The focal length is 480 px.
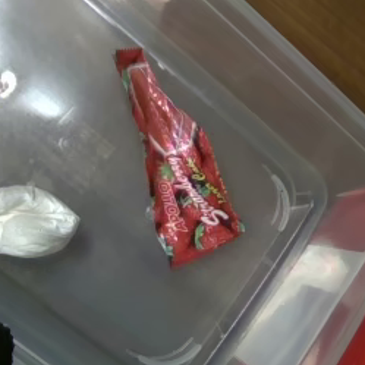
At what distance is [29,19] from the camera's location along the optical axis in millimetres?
307

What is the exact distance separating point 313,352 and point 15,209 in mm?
168

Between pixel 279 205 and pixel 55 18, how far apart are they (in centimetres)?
19.1

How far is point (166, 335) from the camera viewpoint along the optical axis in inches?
11.74

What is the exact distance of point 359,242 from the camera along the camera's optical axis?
0.250 metres

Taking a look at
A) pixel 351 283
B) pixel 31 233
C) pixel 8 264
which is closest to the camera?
pixel 351 283

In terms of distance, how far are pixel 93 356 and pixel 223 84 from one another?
186 millimetres

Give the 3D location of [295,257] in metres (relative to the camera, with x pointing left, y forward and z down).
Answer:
(-0.075, 0.311, 0.049)

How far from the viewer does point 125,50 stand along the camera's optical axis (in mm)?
300

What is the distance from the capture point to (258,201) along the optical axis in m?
0.321

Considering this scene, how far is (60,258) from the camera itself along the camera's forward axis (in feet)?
0.956

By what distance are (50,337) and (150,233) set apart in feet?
0.265

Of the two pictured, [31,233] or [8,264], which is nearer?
[31,233]

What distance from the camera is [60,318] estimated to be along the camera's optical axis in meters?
0.287

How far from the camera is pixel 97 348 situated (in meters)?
0.290

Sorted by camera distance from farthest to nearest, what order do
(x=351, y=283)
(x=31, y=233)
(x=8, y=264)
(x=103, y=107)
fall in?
(x=103, y=107) → (x=8, y=264) → (x=31, y=233) → (x=351, y=283)

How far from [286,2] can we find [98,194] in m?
0.203

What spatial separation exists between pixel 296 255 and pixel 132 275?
0.106 m

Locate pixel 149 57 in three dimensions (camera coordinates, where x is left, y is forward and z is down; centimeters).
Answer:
(2.1, 31.6, -8.2)

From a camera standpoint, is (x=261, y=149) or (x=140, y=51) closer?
(x=140, y=51)

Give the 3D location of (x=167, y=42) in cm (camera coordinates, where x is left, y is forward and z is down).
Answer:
(0.9, 31.3, -9.2)

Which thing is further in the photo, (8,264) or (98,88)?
(98,88)

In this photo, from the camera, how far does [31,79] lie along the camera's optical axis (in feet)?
0.992
